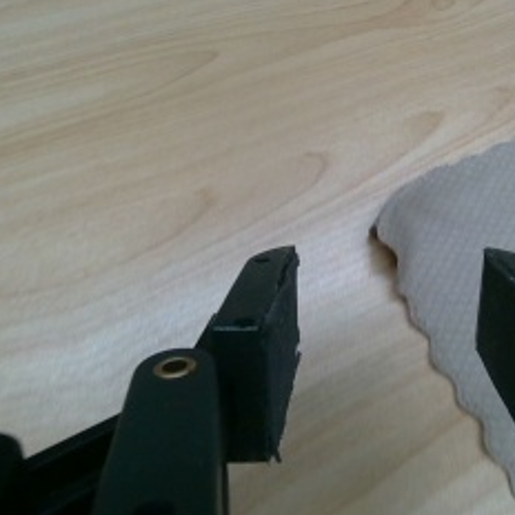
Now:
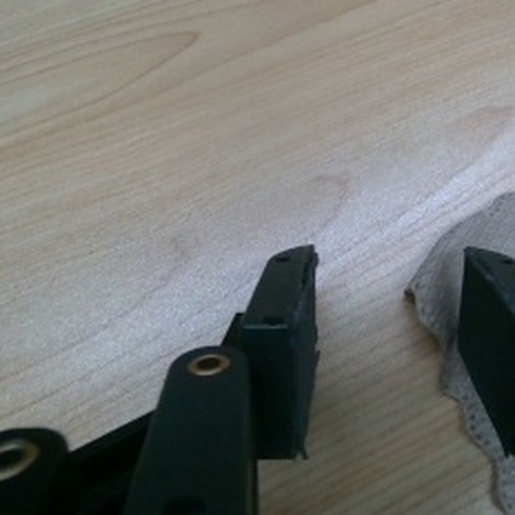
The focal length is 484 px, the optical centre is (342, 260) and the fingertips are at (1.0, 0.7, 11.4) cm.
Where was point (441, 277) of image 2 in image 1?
[393, 220]
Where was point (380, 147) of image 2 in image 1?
[350, 135]
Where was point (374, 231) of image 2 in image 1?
[344, 191]
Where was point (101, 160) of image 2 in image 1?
[146, 136]
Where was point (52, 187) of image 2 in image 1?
[109, 153]
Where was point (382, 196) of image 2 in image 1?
[351, 167]
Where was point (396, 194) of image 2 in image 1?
[361, 166]
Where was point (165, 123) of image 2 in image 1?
[193, 113]
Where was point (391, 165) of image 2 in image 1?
[358, 147]
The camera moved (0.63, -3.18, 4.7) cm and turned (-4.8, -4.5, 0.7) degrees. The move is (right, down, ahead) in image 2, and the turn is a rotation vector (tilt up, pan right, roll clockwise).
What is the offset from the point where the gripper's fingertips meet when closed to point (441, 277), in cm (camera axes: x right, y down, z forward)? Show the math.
Match in image 1: (393, 220)
Lens distortion: small
Without the rotation = (393, 220) rotated by (4.8, 4.5, -0.7) degrees = (432, 177)
Parallax in y = 177 - 277 = -100 px
Pixels from centre = 177 - 260 = -83 px
Depth = (focal length * move down - pixels from centre * move ahead) / parallax = (484 * (-3.18) - (-83) * 4.7) / (-100) = (-1539.12 - (-390.1)) / (-100) = -1149.02 / (-100) = 11.5 cm
Right of the camera = (x - centre x) * depth / focal length = (441 - 342) * 11.5 / 484 = 2.4 cm
Down from the camera = (y - centre y) * depth / focal length = (277 - 260) * 11.5 / 484 = 0.4 cm
From the fingertips = (right, down, depth) - fingertips = (2.4, 0.4, 11.5) - (1.0, 0.7, 11.4) = (1.4, -0.3, 0.1) cm
Between the fingers? yes
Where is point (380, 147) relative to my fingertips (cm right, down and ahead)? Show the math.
Match in image 1: (350, 135)
Lens distortion: small
Without the rotation = (350, 135) rotated by (4.8, 4.5, -0.7) degrees = (387, 90)
Parallax in y = 90 - 147 = -57 px
Pixels from centre = 90 - 260 = -170 px
Depth = (focal length * move down - pixels from centre * move ahead) / parallax = (484 * (-3.18) - (-170) * 4.7) / (-57) = (-1539.12 - (-799)) / (-57) = -740.12 / (-57) = 13.0 cm
Right of the camera = (x - centre x) * depth / focal length = (380 - 342) * 13.0 / 484 = 1.0 cm
Down from the camera = (y - centre y) * depth / focal length = (147 - 260) * 13.0 / 484 = -3.0 cm
From the fingertips = (right, down, depth) - fingertips = (1.0, -3.0, 13.0) - (1.0, 0.7, 11.4) = (0.0, -3.7, 1.6) cm
Between the fingers? no
